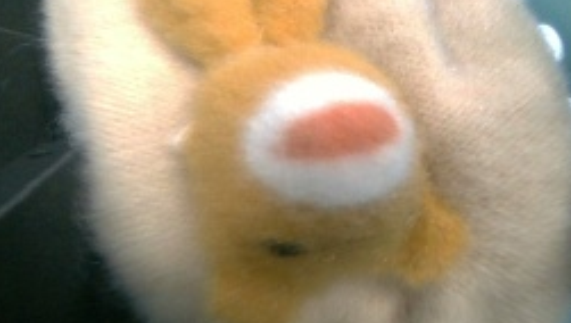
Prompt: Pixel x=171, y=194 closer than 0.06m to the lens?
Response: no

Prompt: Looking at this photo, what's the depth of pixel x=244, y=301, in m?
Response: 0.072

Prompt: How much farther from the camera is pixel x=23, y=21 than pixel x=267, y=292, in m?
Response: 0.034

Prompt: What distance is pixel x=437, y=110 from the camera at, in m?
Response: 0.075

